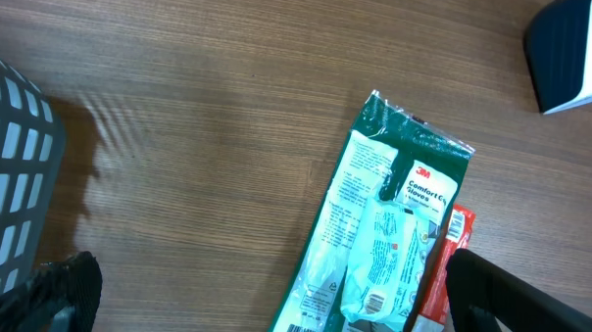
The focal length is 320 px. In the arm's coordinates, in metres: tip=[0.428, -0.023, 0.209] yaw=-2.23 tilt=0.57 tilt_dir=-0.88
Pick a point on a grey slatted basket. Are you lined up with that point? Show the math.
Grey slatted basket: pixel (16, 130)
Where the gripper would land: (247, 213)
Gap right in the picture: about -0.154 m
Gap up in the picture: about 0.060 m
Picture right, in the arm's axes = (cos(yaw), sin(yaw)) = (cos(-2.23), sin(-2.23)) = (-0.612, -0.790)
Picture up, in the arm's axes = (-sin(yaw), cos(yaw)) = (0.790, -0.612)
Move = gap right * picture right + gap up * picture up = -0.154 * (-0.612, -0.790) + 0.060 * (0.790, -0.612) = (0.142, 0.085) m
Target = tip + move = (0.428, -0.023) + (0.142, 0.085) = (0.570, 0.062) m
Length of the move = sqrt(0.142^2 + 0.085^2) = 0.165 m
Lined up (within 0.02 m)? 0.165 >= 0.02, so no
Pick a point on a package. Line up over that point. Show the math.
Package: pixel (394, 146)
Where the gripper would land: (247, 213)
Gap right in the picture: about 0.148 m
Gap up in the picture: about 0.068 m
Picture right, in the arm's axes = (cos(yaw), sin(yaw)) = (cos(-2.23), sin(-2.23)) = (-0.612, -0.790)
Picture up, in the arm's axes = (-sin(yaw), cos(yaw)) = (0.790, -0.612)
Move = gap right * picture right + gap up * picture up = 0.148 * (-0.612, -0.790) + 0.068 * (0.790, -0.612) = (-0.037, -0.159) m
Target = tip + move = (0.428, -0.023) + (-0.037, -0.159) = (0.391, -0.182) m
Length of the move = sqrt((-0.037)^2 + (-0.159)^2) = 0.163 m
Lined up before moving (within 0.02 m)? 0.163 >= 0.02, so no
